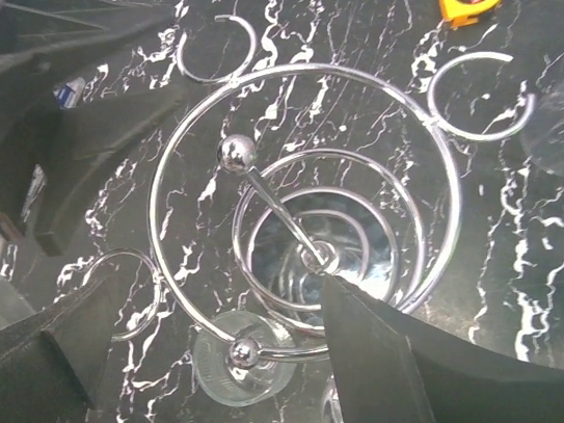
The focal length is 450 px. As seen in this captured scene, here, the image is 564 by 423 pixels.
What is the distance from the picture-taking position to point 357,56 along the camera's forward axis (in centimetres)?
50.2

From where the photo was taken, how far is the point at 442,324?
0.41 meters

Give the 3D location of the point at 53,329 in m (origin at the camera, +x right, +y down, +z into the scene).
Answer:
(-0.049, 0.025, 0.090)

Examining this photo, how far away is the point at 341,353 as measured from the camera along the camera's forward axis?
125mm

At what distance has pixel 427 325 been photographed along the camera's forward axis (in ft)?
0.33

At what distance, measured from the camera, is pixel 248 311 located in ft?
1.45

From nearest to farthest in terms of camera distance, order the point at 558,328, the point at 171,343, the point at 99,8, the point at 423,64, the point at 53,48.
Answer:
the point at 53,48 < the point at 99,8 < the point at 558,328 < the point at 171,343 < the point at 423,64

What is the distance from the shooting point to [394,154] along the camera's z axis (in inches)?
18.27

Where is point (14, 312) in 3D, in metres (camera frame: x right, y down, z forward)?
(-0.103, 0.039, 0.159)

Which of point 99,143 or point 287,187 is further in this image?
point 287,187

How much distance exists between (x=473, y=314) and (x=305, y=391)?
0.16m

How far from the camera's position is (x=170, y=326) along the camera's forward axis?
1.488 feet

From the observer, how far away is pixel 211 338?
44.3 cm

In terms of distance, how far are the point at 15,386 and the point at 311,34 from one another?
0.51m

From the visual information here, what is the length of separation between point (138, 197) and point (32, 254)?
5.94 inches

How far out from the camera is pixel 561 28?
47.1 cm

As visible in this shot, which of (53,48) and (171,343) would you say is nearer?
(53,48)

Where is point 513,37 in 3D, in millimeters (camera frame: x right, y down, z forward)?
(224, -170, 477)

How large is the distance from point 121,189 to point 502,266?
39.7 cm

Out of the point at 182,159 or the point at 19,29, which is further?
the point at 182,159

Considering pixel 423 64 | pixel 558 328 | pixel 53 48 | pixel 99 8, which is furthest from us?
pixel 423 64

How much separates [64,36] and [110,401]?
0.38 metres

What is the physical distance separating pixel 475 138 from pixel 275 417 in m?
0.32
